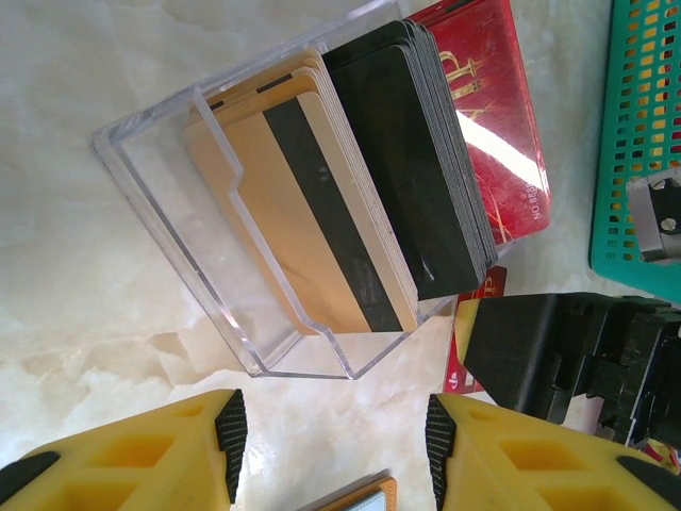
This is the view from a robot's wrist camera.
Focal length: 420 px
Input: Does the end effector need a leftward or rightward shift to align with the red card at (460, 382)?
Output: right
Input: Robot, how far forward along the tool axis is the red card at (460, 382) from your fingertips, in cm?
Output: 13.5 cm
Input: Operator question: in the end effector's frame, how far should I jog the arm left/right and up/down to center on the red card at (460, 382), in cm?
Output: 7.8 cm right, 11.5 cm down
